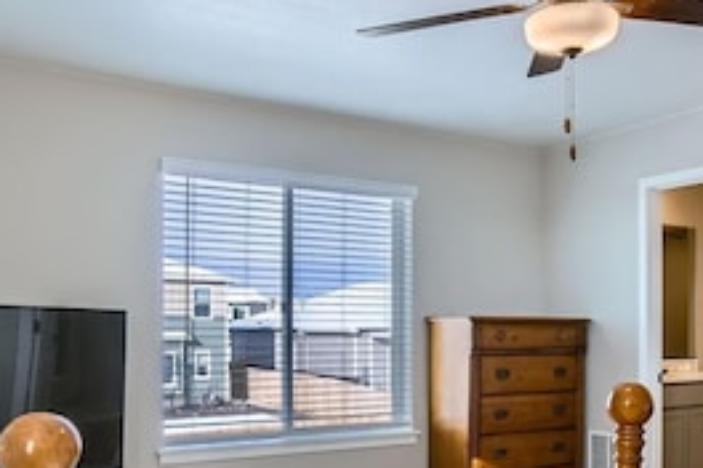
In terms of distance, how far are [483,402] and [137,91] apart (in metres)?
2.64

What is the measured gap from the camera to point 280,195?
4657mm

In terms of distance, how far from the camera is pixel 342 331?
4758mm

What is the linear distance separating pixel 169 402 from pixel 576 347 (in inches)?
104

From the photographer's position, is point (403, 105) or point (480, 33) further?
point (403, 105)

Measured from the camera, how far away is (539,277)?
5.50 m

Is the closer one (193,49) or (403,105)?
(193,49)

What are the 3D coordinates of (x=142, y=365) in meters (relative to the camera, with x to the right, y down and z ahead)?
(-1.10, 0.72, 4.12)

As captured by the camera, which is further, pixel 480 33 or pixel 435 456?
pixel 435 456

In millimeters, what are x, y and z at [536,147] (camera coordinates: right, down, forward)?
(1353, -604, 5560)

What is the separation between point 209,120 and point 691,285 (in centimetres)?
401

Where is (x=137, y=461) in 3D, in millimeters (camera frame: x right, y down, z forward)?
(-1127, 1219, 4036)

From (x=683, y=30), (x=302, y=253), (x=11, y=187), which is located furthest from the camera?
(x=302, y=253)

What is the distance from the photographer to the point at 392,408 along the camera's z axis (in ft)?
16.0

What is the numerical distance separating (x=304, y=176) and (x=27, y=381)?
2002 millimetres

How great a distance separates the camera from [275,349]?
453 cm

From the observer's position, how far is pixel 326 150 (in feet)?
15.8

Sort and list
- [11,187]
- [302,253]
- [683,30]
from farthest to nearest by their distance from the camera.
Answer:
[302,253], [11,187], [683,30]

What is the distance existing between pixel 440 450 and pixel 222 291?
68.0 inches

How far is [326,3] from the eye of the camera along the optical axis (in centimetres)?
320

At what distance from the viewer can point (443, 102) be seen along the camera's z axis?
4.50m

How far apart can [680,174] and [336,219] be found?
210 cm

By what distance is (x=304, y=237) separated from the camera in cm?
470
